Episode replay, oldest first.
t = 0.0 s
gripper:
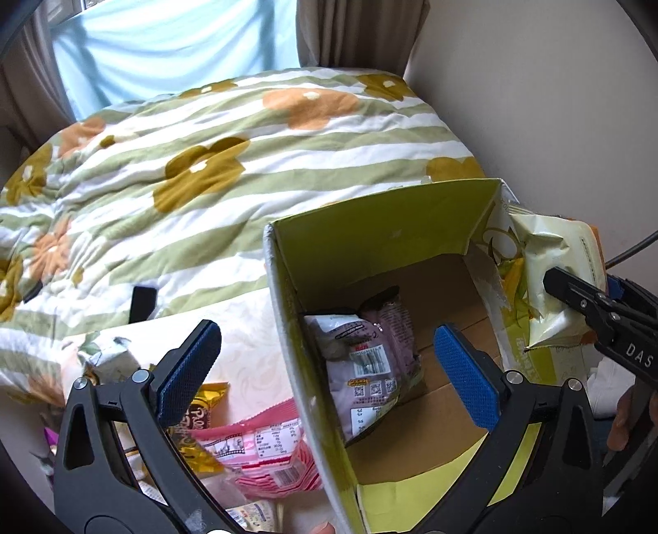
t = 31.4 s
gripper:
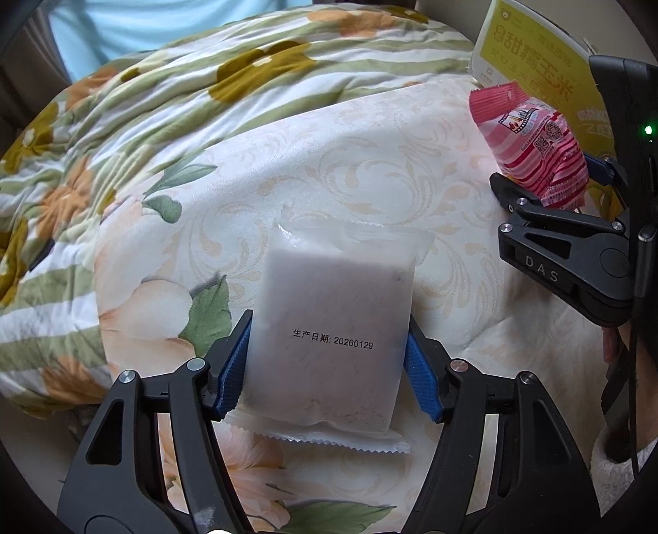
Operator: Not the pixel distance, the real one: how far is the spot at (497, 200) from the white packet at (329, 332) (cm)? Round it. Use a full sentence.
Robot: Taking depth into account, the spot at (497, 200) and the white packet at (329, 332) are 15 cm apart.
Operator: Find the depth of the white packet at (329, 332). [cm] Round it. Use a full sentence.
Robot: The depth of the white packet at (329, 332) is 9 cm.
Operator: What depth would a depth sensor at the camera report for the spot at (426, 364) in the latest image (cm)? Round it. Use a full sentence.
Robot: Along the camera's viewing axis, the spot at (426, 364) in the latest image is 7 cm out.
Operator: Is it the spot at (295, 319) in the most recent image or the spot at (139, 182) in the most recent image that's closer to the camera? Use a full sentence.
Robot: Comparing the spot at (295, 319) in the most recent image with the spot at (139, 182) in the most recent image, the nearer to the camera is the spot at (295, 319) in the most recent image.
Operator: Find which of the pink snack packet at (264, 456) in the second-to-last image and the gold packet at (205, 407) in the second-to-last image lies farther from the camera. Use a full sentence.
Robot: Ranking the pink snack packet at (264, 456) in the second-to-last image and the gold packet at (205, 407) in the second-to-last image by depth, the farther comes out as the gold packet.
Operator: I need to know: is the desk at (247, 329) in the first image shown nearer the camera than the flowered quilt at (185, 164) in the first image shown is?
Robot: yes
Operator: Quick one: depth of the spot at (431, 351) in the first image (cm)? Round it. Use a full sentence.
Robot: Measured from the camera, the spot at (431, 351) in the first image is 26 cm away.
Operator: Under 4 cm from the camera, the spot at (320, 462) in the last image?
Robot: no
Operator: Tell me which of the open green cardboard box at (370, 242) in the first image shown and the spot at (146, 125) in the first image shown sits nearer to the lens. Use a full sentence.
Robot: Between the spot at (146, 125) in the first image shown and the open green cardboard box at (370, 242) in the first image shown, the nearer to the camera turns out to be the open green cardboard box at (370, 242) in the first image shown.
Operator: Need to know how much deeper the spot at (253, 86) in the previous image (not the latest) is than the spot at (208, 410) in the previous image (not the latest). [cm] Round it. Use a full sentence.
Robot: Behind the spot at (208, 410) in the previous image (not the latest), at a greater camera distance, sits the spot at (253, 86) in the previous image (not the latest), by 57 cm.
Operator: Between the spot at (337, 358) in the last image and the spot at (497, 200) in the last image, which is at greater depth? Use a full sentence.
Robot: Between the spot at (337, 358) in the last image and the spot at (497, 200) in the last image, the more distant from the lens is the spot at (497, 200) in the last image.
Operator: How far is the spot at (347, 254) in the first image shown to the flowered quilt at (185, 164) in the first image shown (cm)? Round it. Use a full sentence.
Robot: Between the spot at (347, 254) in the first image shown and the flowered quilt at (185, 164) in the first image shown, the distance is 60 cm.
